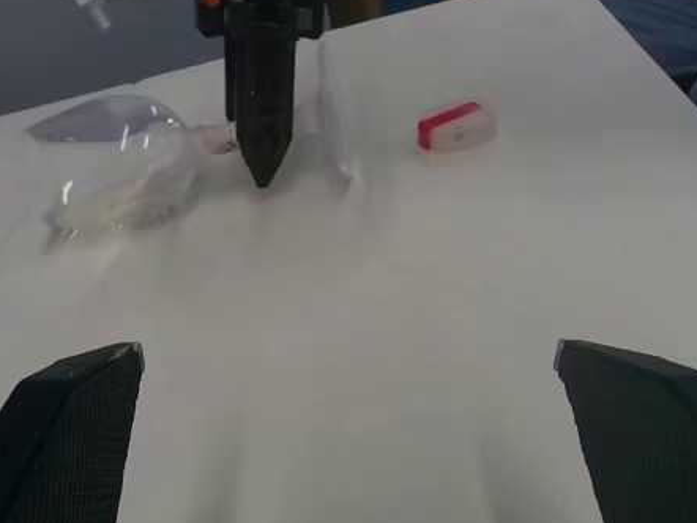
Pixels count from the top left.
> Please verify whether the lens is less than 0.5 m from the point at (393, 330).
yes
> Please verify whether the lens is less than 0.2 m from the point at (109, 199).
no
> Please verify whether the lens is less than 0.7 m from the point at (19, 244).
yes
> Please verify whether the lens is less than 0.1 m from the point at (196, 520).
no
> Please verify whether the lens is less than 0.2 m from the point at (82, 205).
no
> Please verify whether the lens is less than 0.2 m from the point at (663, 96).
no
